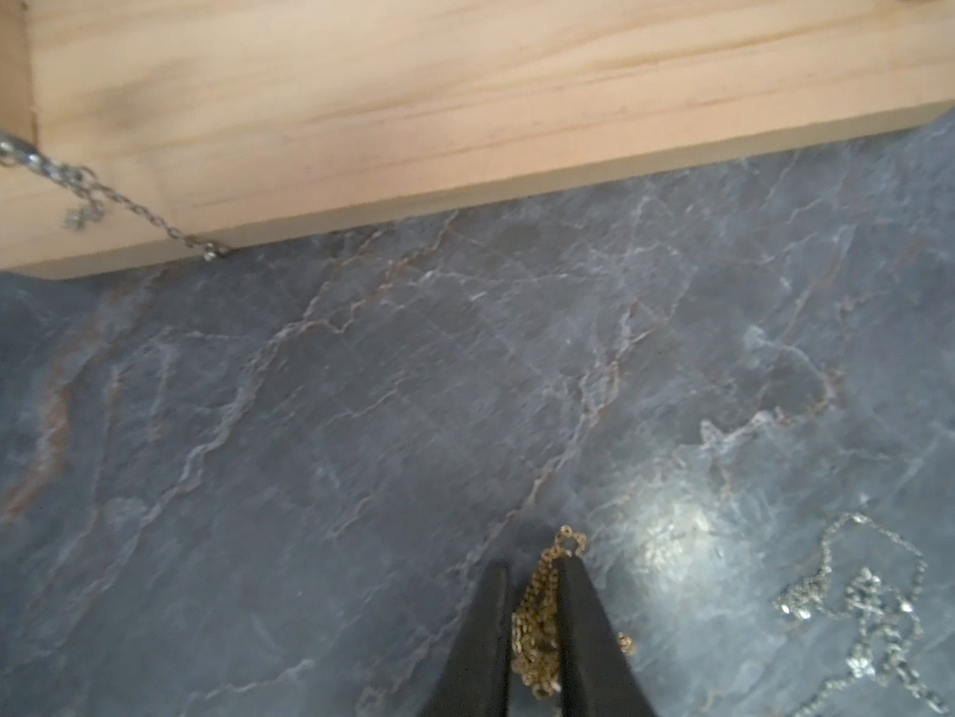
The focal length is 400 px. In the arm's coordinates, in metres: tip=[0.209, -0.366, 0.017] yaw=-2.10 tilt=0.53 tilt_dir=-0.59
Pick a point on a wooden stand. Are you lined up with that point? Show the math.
Wooden stand: at (277, 120)
Spot straight below the gripper: (526, 576)
Gap right in the image ≈ -0.057 m
Gap up in the image ≈ 0.099 m
Image right, in the arm's axes = (cos(yaw), sin(yaw)) = (cos(-2.10), sin(-2.10)) = (-0.505, -0.863)
Image up, in the arm's axes = (-sin(yaw), cos(yaw)) = (0.863, -0.505)
Move = gap right × image right + gap up × image up = -0.057 × (-0.505, -0.863) + 0.099 × (0.863, -0.505) = (0.114, -0.001) m
Goal = tip + move = (0.209, -0.366) + (0.114, -0.001) = (0.323, -0.367) m
Distance to move = √(0.114² + (-0.001)²) = 0.114 m
Lined up (within 0.02 m)? 0.114 ≥ 0.02, so no
